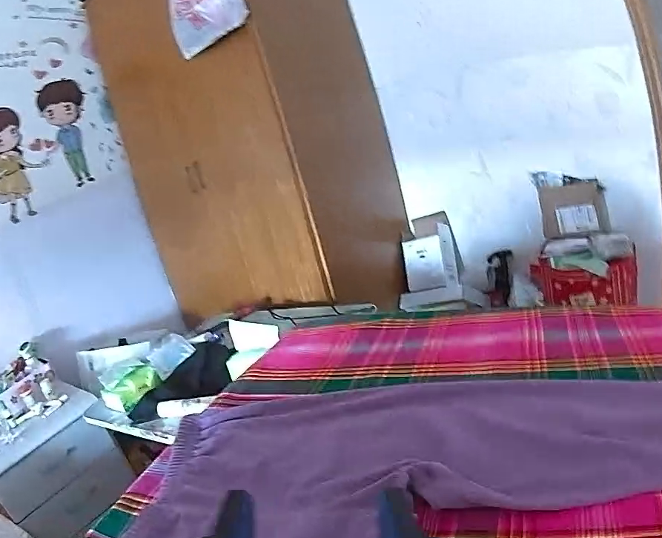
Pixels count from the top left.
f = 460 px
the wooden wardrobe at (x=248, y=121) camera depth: 1.29 m.
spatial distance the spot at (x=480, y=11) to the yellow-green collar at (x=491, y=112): Not found.
